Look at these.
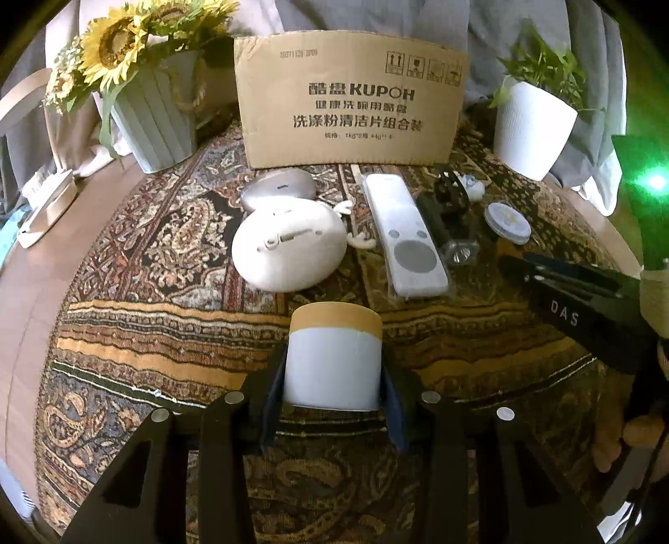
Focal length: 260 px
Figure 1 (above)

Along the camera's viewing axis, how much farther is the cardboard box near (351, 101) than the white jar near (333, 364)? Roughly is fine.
Approx. 12 centimetres.
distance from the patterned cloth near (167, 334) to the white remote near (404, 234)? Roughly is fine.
Approx. 17 centimetres.
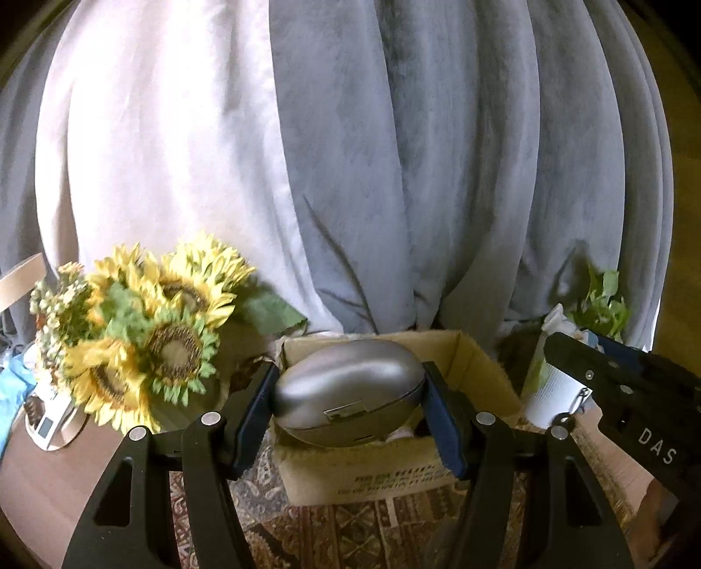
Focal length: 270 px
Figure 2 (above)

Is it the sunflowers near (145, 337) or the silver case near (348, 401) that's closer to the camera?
The silver case.
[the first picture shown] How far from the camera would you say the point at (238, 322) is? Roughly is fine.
Approx. 14 centimetres.
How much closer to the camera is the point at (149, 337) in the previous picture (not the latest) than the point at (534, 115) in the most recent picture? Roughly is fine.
8 centimetres.
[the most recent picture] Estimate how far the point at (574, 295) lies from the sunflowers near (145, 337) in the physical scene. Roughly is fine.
Approx. 63 centimetres.
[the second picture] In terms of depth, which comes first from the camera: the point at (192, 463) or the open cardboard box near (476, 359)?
The point at (192, 463).
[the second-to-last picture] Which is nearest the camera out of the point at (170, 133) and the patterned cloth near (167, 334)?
The patterned cloth near (167, 334).
